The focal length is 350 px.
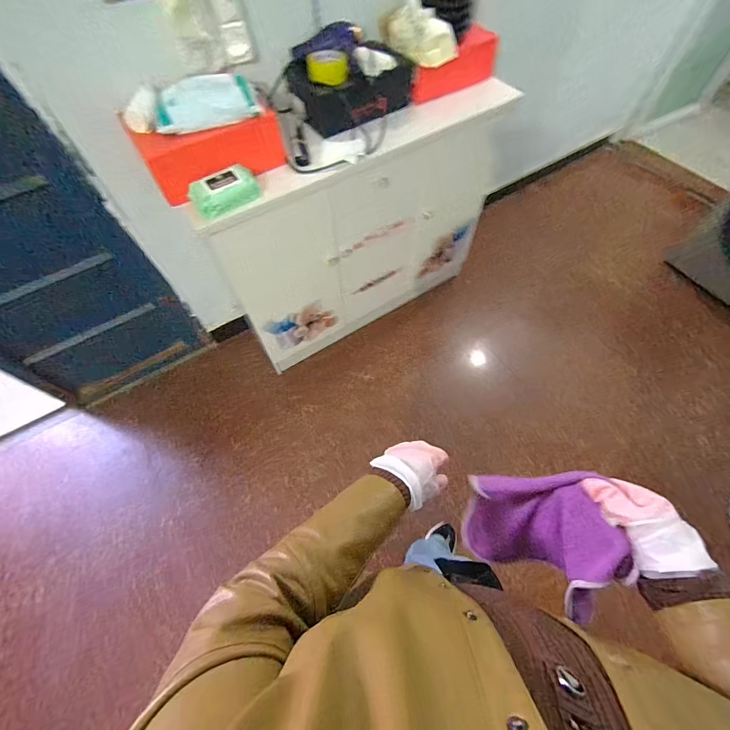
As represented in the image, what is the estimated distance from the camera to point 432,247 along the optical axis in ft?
5.05

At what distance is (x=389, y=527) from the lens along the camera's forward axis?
1.450 ft

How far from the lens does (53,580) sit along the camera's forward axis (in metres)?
1.19

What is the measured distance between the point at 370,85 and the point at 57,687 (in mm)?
2021

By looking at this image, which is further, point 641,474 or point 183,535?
point 641,474

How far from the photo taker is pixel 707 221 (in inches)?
78.51

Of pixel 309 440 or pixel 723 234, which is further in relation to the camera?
pixel 723 234

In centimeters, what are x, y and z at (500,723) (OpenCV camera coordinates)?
(7.2, 18.9, 18.5)

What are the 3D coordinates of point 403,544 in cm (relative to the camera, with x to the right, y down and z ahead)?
(14.1, 66.0, 128.6)

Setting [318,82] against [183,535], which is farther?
[183,535]

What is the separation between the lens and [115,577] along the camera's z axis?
3.997 feet

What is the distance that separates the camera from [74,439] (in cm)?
143.7

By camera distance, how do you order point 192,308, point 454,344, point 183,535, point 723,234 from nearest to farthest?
point 183,535, point 192,308, point 454,344, point 723,234

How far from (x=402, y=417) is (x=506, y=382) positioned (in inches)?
21.64

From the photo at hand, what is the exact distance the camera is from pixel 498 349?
1.71 meters

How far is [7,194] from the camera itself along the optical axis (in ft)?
3.54

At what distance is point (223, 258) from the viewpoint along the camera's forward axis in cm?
111.4

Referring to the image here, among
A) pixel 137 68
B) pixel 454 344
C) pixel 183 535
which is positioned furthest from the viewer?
pixel 454 344

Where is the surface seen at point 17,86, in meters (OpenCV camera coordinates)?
(-0.787, -0.631, 0.793)

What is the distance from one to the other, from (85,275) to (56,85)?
642 mm

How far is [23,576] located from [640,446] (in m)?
2.45

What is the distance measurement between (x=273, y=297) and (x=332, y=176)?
476mm

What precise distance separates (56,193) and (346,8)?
3.640 feet
